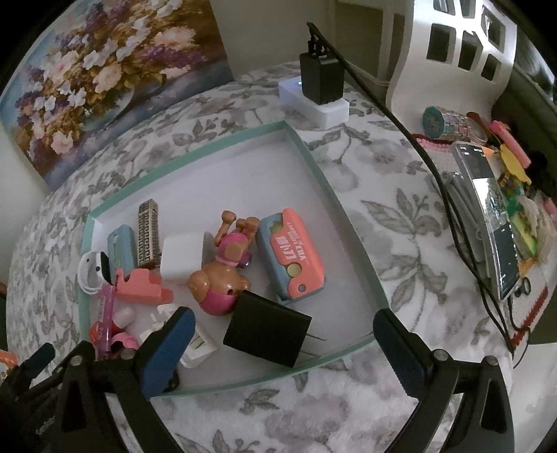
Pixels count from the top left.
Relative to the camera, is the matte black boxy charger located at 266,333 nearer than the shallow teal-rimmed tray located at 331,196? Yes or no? Yes
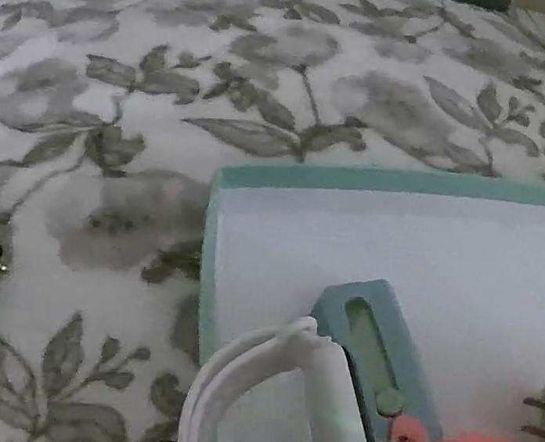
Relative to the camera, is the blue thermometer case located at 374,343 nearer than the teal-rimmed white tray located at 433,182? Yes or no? Yes
